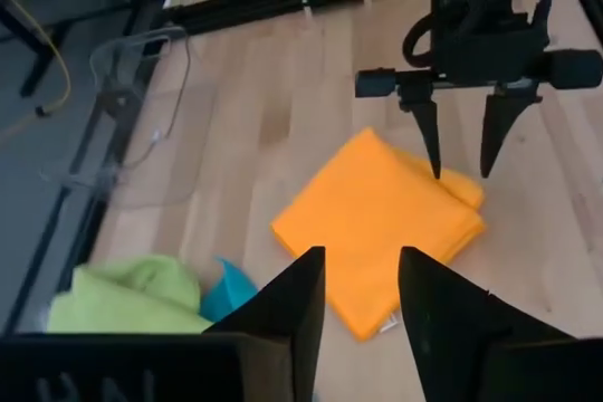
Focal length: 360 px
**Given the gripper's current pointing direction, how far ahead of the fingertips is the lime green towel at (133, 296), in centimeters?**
Roughly 22.6 centimeters.

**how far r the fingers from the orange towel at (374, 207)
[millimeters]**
My estimate: 308 millimeters.

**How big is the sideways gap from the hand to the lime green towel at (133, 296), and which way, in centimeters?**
Just about 22.0 centimeters left.

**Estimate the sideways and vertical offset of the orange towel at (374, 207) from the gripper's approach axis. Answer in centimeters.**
Move the gripper 3.8 centimeters right and 8.9 centimeters down.

